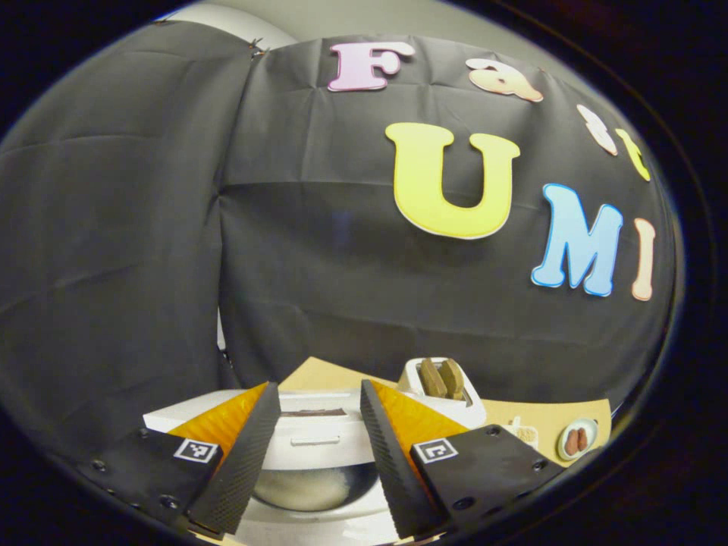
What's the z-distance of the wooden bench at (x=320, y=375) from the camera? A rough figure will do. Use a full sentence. The camera depth at the wooden bench at (x=320, y=375) is 0.68 m.
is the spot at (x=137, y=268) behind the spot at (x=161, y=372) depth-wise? No.
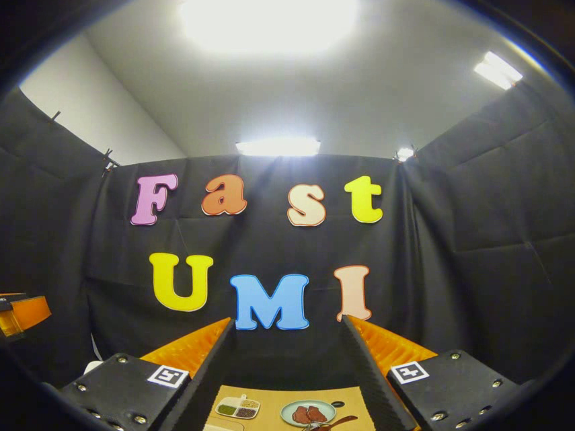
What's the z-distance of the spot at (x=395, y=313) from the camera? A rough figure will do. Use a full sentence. The camera depth at the spot at (x=395, y=313) is 0.80 m.
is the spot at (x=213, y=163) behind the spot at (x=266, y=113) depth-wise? No.
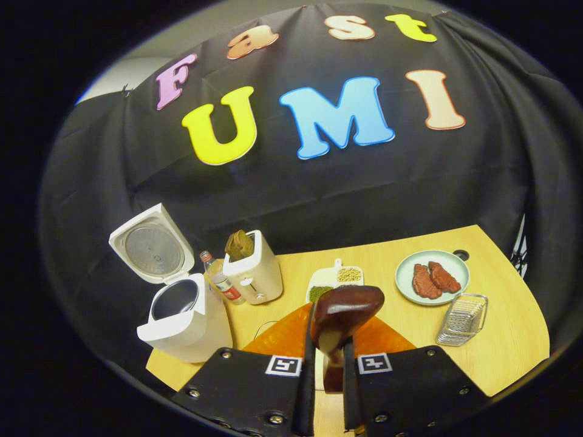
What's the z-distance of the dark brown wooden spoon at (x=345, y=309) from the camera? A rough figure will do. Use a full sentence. The camera depth at the dark brown wooden spoon at (x=345, y=309) is 0.07 m.
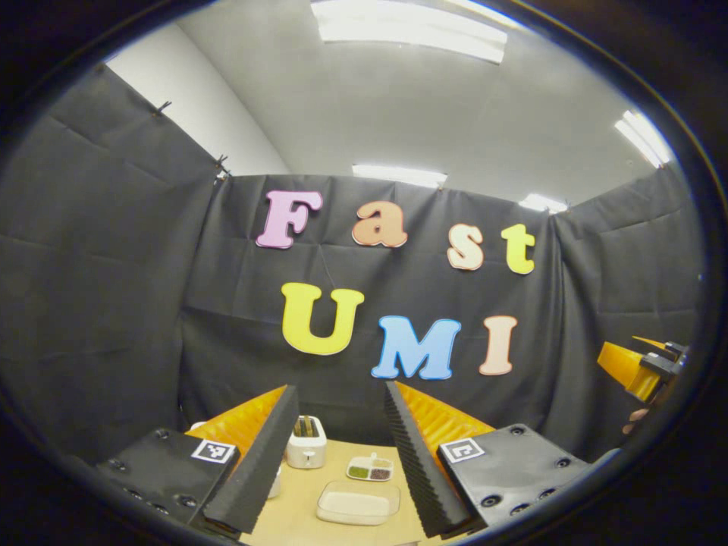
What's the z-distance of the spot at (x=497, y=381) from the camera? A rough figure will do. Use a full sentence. The camera depth at the spot at (x=497, y=381) is 0.94 m.
